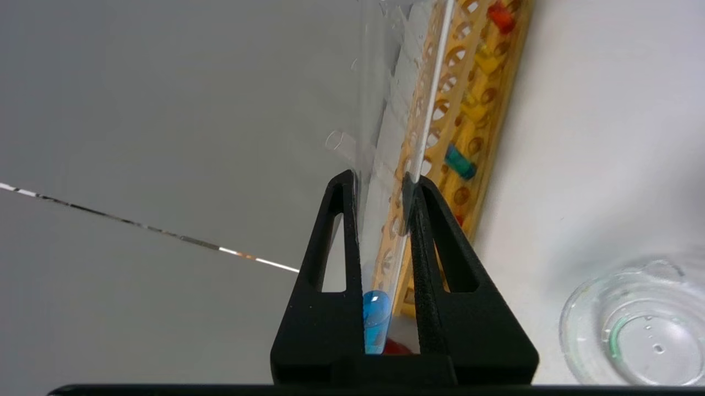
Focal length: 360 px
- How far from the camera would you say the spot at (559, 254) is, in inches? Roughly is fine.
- ~12 inches
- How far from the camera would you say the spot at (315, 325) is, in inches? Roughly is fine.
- ~3 inches
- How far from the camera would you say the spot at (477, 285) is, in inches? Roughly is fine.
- ~3 inches
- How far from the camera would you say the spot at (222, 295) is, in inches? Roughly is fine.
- ~17 inches
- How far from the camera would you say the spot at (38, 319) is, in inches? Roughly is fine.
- ~13 inches
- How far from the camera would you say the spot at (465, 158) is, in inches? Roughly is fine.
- ~15 inches
